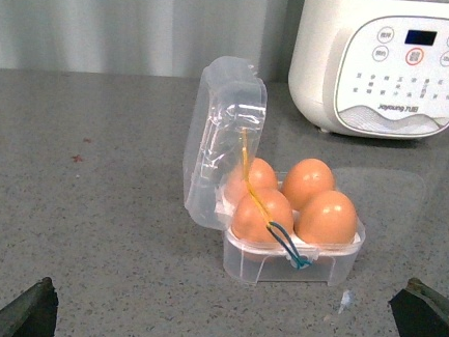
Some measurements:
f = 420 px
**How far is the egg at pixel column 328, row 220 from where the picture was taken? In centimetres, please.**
27.6 cm.

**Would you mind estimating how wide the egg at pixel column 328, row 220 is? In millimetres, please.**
39 mm.

